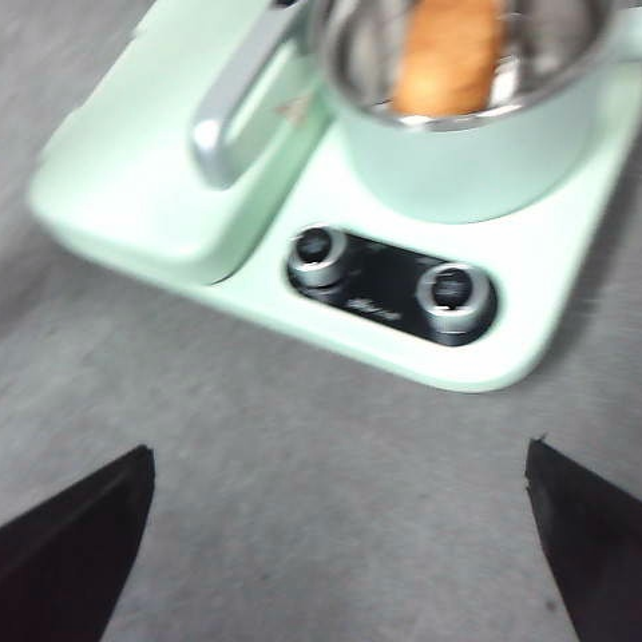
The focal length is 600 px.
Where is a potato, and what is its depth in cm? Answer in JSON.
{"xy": [447, 54], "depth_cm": 30.2}
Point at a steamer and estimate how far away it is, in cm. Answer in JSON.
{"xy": [468, 147], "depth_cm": 29.4}
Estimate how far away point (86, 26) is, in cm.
62.5
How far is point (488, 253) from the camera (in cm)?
34.1
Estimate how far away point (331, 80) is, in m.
0.31
